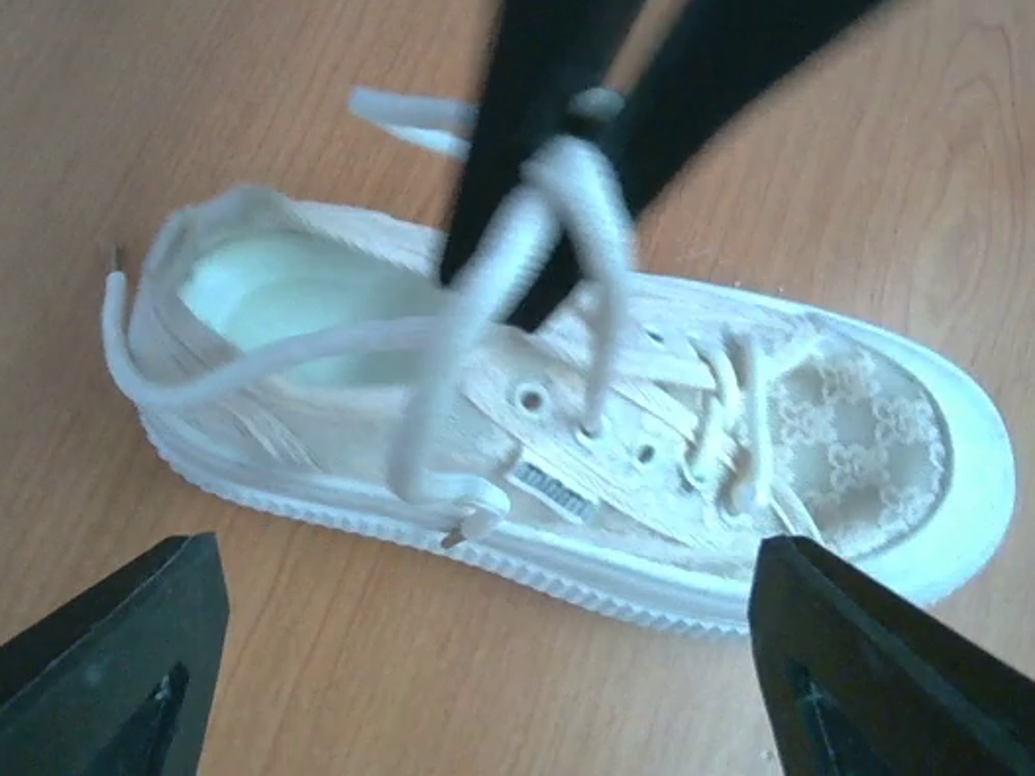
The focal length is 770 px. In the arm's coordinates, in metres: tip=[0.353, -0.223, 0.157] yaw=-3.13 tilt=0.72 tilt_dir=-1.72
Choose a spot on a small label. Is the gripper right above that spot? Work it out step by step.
Small label: at (527, 476)
Going straight down, the gripper lands at: (421, 551)
Offset right in the picture ≈ 0.020 m
Offset up in the picture ≈ 0.019 m
Picture right, in the arm's axes = (cos(yaw), sin(yaw)) = (cos(-3.13), sin(-3.13)) = (-1.000, -0.012)
Picture up, in the arm's axes = (-sin(yaw), cos(yaw)) = (0.012, -1.000)
Move = offset right × picture right + offset up × picture up = 0.020 × (-1.000, -0.012) + 0.019 × (0.012, -1.000) = (-0.020, -0.019) m
Target = tip + move = (0.353, -0.223) + (-0.020, -0.019) = (0.333, -0.242) m
Length of the move = √((-0.020)² + (-0.019)²) = 0.028 m
Lined up (within 0.02 m)? 0.028 ≥ 0.02, so no
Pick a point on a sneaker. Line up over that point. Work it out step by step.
Sneaker: at (611, 456)
Going straight down, the gripper lands at: (421, 551)
Offset right in the picture ≈ 0.041 m
Offset up in the picture ≈ 0.024 m
Picture right, in the arm's axes = (cos(yaw), sin(yaw)) = (cos(-3.13), sin(-3.13)) = (-1.000, -0.012)
Picture up, in the arm's axes = (-sin(yaw), cos(yaw)) = (0.012, -1.000)
Move = offset right × picture right + offset up × picture up = 0.041 × (-1.000, -0.012) + 0.024 × (0.012, -1.000) = (-0.041, -0.024) m
Target = tip + move = (0.353, -0.223) + (-0.041, -0.024) = (0.312, -0.247) m
Length of the move = √((-0.041)² + (-0.024)²) = 0.048 m
Lined up before moving (within 0.02 m)? 0.048 ≥ 0.02, so no
